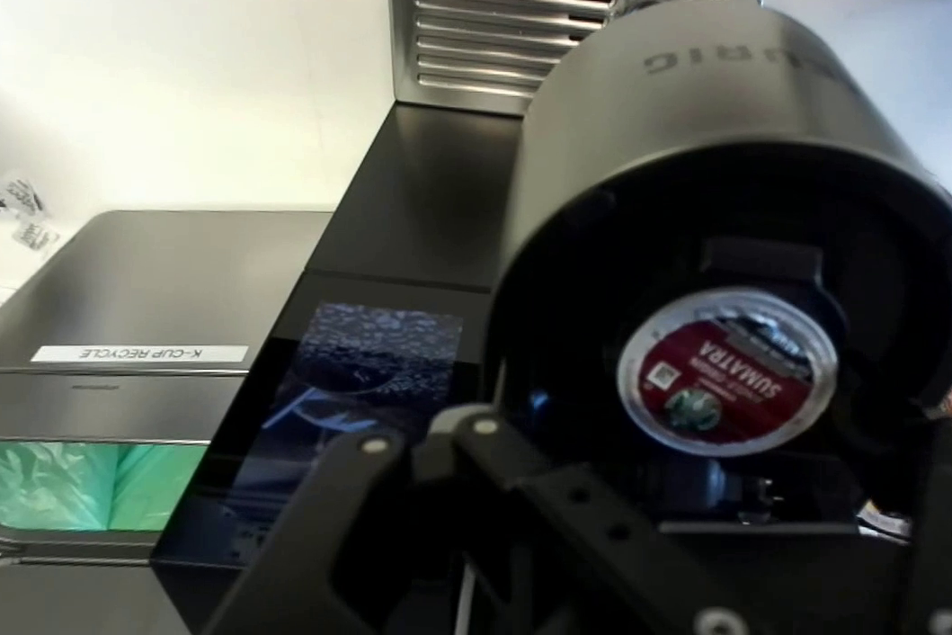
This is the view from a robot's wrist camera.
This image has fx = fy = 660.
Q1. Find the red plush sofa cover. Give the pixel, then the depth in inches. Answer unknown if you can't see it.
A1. unknown

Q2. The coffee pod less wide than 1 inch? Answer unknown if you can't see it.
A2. no

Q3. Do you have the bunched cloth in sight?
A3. no

